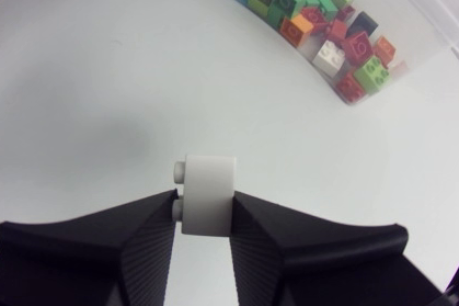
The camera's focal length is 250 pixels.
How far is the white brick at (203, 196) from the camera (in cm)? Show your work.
True size ≈ 3.0 cm
Edge pixels: (202, 235), (205, 156)
Size in the image = √((205 - 202)² + (235 - 156)²) = 79 px
Depth = focal length · true size / size in the image = 250 · 3.0 / 79 = 9.5 cm
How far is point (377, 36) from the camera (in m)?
0.164
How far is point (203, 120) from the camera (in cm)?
24.6
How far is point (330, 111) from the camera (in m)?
0.254
